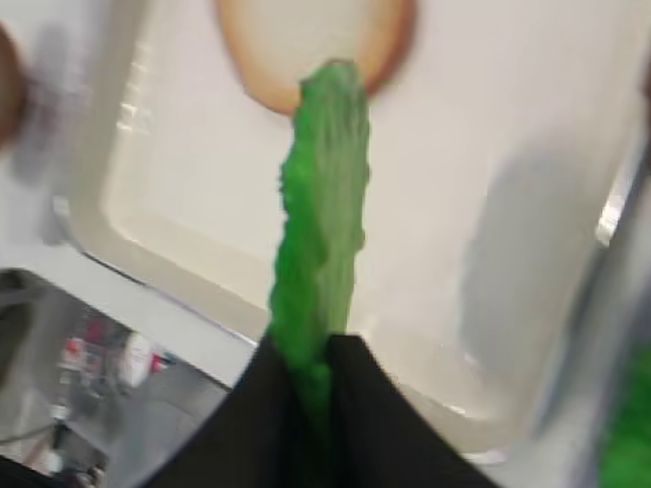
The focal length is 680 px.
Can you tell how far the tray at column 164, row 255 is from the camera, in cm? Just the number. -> 36.1
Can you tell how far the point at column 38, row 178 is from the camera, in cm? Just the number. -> 39.0
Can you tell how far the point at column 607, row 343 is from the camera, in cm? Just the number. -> 28.6
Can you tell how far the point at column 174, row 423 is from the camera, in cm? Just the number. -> 64.4
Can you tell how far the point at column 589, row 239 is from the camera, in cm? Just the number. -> 27.4
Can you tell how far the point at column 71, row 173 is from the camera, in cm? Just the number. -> 35.2
